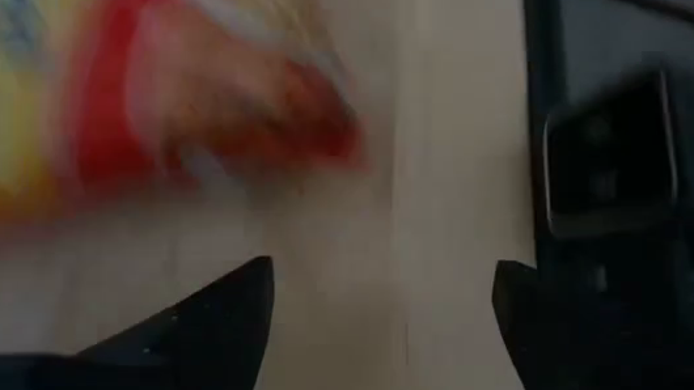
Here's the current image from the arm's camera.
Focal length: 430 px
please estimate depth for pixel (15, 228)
About 114 millimeters from the camera.
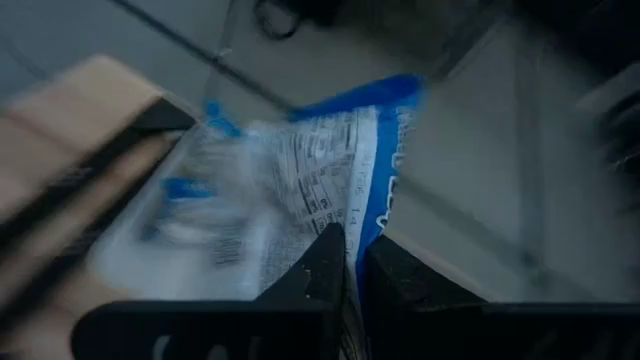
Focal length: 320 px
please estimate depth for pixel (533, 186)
About 2225 millimeters from the camera.
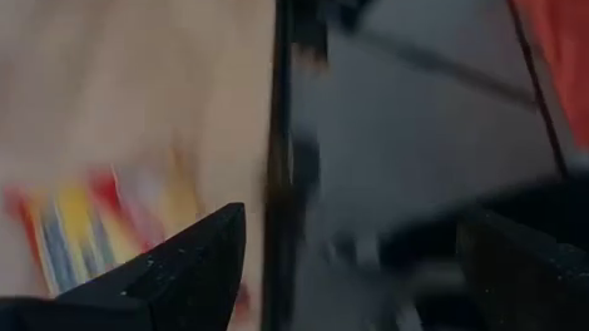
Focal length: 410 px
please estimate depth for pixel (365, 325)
About 1175 millimeters from the camera.
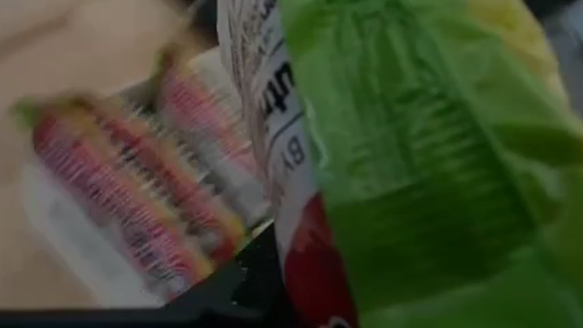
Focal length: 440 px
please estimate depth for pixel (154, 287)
About 239 millimeters from the camera.
